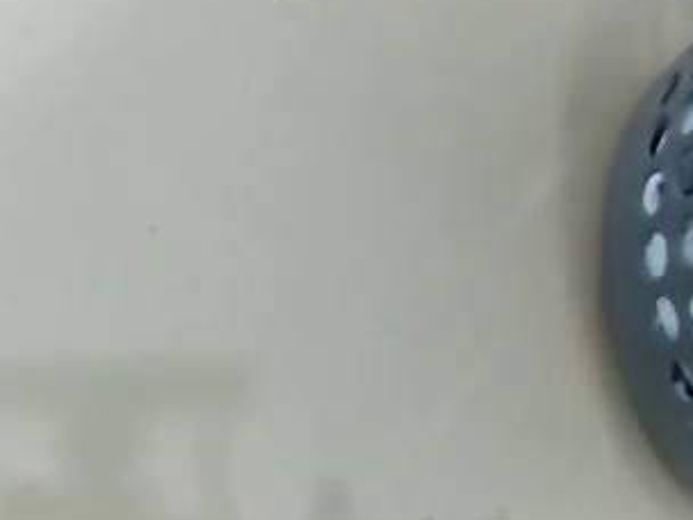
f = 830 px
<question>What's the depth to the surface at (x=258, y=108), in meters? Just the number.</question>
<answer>0.265</answer>
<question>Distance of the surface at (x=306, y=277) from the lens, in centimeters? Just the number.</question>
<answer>25.9</answer>
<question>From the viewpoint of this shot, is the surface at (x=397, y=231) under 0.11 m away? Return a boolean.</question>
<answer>false</answer>
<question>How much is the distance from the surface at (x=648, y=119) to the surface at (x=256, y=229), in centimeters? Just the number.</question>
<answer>14.4</answer>
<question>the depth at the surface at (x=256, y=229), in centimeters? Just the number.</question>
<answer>25.7</answer>
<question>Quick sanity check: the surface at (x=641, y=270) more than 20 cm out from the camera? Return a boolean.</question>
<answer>true</answer>
